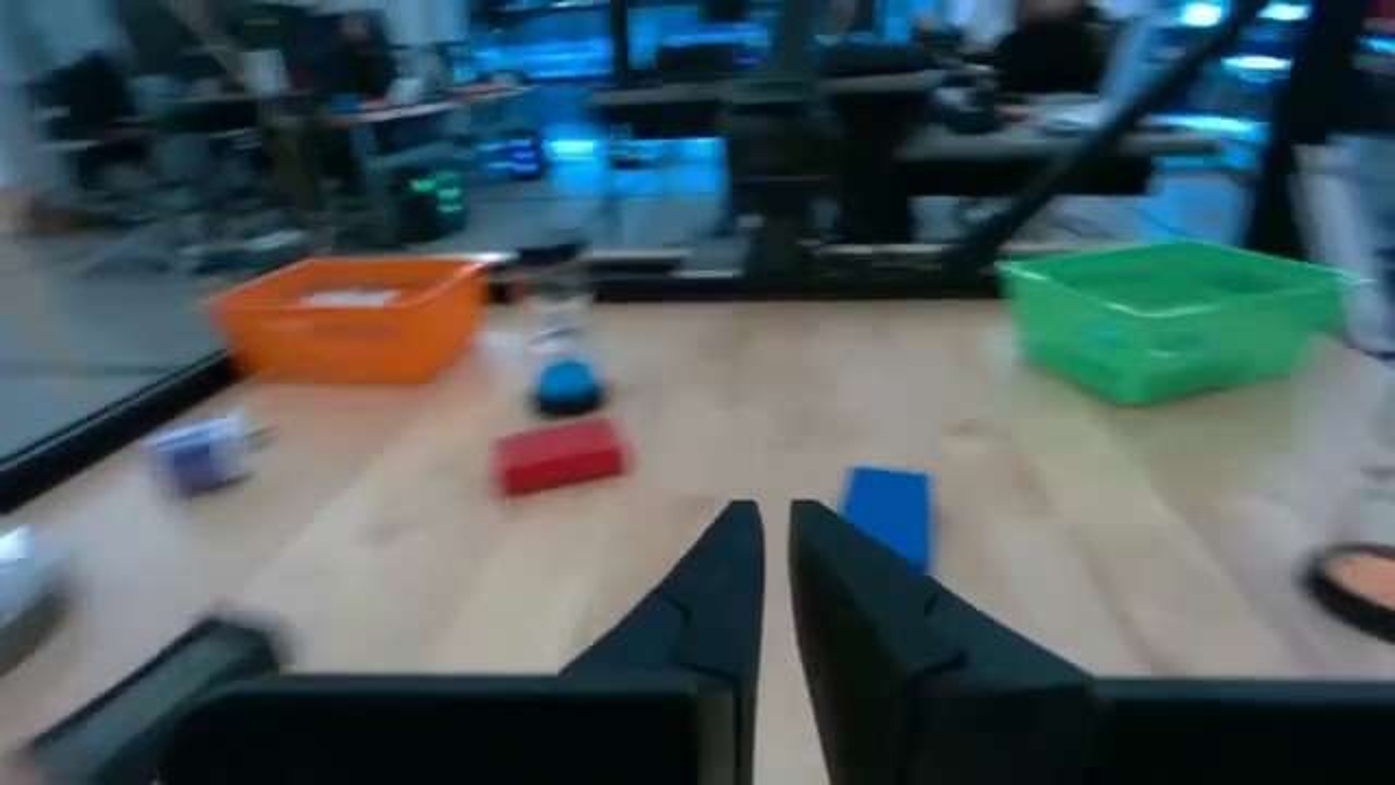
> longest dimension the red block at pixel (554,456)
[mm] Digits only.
58
